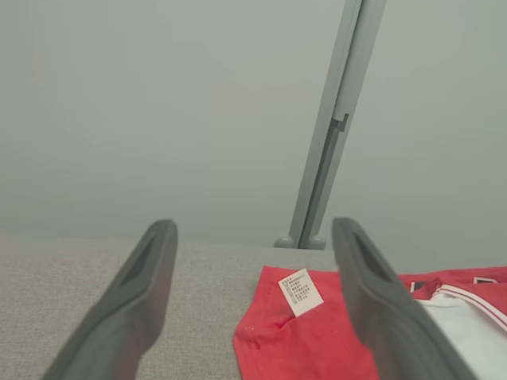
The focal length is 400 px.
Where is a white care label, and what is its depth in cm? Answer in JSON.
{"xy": [298, 287], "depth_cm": 31.9}
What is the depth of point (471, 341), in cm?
31.4
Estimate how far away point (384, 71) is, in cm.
71.3
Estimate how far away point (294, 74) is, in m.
0.66
